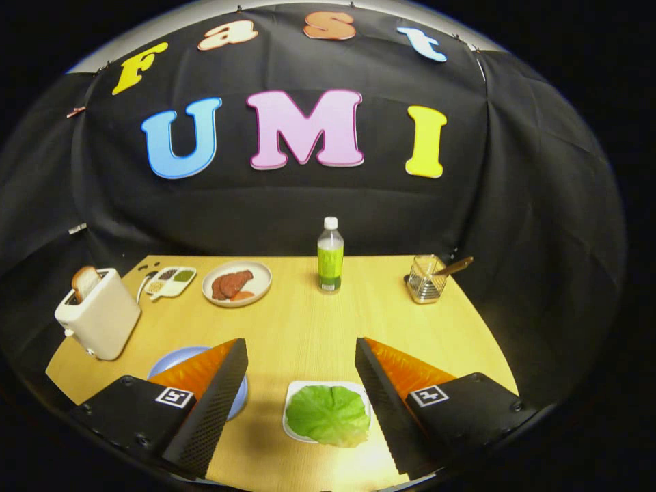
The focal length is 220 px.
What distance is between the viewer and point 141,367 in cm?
26.9

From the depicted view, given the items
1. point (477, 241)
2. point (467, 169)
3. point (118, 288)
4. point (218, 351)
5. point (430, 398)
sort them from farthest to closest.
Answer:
1. point (477, 241)
2. point (467, 169)
3. point (118, 288)
4. point (218, 351)
5. point (430, 398)

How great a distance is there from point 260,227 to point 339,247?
1.149ft

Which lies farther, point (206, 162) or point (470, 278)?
point (470, 278)

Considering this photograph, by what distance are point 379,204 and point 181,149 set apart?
698 mm

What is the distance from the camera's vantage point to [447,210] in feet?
2.45

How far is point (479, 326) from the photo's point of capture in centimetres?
41.4

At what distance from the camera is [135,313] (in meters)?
0.38

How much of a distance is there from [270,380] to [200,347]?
15.2 cm

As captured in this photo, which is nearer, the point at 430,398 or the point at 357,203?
the point at 430,398

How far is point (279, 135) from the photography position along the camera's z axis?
580 mm

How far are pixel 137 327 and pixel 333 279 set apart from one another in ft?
1.74

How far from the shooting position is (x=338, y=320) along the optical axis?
0.47 m

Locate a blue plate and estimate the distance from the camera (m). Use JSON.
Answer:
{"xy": [173, 358], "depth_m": 0.292}

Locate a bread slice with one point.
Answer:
[85, 283]

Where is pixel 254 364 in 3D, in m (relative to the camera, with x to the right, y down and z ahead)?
(-0.130, 0.250, 0.341)

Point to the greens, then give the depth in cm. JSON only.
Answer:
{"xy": [329, 414], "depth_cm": 24.2}

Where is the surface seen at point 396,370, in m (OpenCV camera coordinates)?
(0.039, 0.075, 0.098)

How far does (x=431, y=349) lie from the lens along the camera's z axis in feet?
1.23

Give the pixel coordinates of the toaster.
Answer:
(100, 316)

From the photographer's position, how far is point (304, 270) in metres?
0.66
